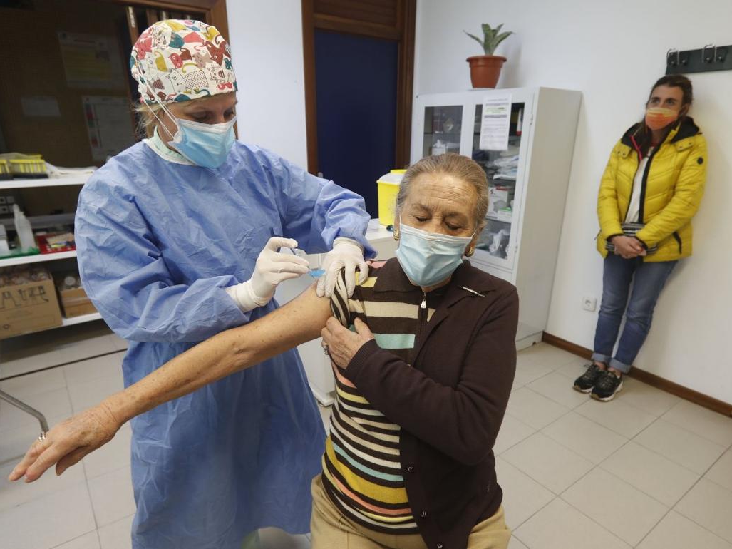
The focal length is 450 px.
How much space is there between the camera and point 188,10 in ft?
8.11

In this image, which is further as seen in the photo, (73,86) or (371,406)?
(73,86)

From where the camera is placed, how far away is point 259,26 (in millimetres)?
2689

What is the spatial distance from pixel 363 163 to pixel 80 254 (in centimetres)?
278

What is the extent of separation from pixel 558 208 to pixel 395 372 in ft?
7.46

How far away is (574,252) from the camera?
8.97 ft

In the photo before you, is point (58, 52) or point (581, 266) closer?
point (581, 266)

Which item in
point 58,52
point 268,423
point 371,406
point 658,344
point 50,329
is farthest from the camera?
point 58,52

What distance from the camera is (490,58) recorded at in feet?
8.67

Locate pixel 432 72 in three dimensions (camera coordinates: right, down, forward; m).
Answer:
(0.50, -1.51, 3.36)

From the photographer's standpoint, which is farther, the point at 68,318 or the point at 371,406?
the point at 68,318

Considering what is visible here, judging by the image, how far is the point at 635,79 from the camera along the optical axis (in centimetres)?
230

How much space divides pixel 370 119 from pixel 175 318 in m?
2.90

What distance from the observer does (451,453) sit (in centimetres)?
78

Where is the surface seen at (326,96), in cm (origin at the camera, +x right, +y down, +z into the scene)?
(-28, -125, 314)

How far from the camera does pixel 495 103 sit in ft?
8.31

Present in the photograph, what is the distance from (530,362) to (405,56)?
2393mm

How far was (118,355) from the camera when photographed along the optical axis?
2836 millimetres

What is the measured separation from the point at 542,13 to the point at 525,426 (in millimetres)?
2304

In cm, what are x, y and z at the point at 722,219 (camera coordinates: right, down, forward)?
(167, -26, 211)

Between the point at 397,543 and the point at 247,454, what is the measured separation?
0.49 m

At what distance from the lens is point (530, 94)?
2.35 metres

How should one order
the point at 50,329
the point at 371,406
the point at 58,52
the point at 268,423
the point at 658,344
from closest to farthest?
the point at 371,406
the point at 268,423
the point at 658,344
the point at 50,329
the point at 58,52
